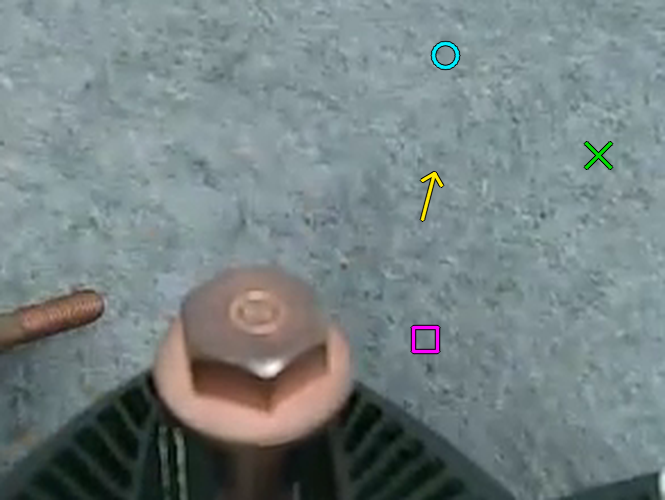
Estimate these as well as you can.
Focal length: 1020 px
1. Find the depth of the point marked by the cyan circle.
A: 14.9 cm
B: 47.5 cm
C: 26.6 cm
B: 47.5 cm
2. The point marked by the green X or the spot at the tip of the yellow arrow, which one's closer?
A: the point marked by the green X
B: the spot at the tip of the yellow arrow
B: the spot at the tip of the yellow arrow
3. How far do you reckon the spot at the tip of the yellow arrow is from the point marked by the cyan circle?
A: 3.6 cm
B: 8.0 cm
B: 8.0 cm
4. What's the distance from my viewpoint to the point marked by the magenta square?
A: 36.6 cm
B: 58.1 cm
A: 36.6 cm
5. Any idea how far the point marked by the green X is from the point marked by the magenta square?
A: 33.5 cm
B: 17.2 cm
B: 17.2 cm
